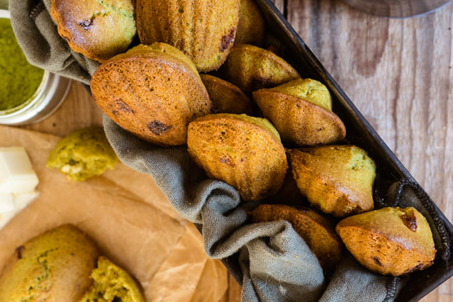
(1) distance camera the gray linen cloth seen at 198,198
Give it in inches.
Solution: About 18.2in.
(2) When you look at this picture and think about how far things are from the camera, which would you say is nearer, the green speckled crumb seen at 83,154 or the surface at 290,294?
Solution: The surface at 290,294, by the look of it.
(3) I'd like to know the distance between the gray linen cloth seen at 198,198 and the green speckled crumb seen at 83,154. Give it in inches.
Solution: Close to 5.0in.
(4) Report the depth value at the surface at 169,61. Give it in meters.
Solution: Roughly 0.444m from the viewpoint.
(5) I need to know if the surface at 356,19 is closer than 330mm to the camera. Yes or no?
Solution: no
